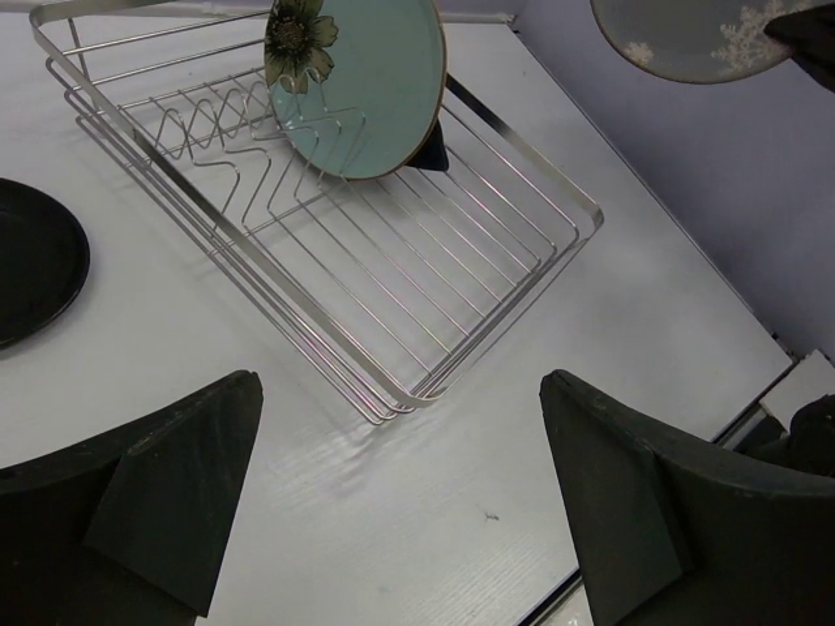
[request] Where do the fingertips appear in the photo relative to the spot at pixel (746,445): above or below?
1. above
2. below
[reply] 1
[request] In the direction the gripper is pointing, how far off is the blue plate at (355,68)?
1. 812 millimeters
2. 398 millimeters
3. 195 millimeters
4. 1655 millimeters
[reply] 2
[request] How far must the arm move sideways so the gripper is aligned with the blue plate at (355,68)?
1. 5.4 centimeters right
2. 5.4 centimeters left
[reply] 2
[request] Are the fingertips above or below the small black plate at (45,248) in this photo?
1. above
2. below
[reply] 2
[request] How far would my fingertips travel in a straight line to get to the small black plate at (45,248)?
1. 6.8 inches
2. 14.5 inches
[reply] 2
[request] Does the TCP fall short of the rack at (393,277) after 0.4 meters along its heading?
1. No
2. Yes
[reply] 1
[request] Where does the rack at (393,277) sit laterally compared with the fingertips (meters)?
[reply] 0.020 meters left
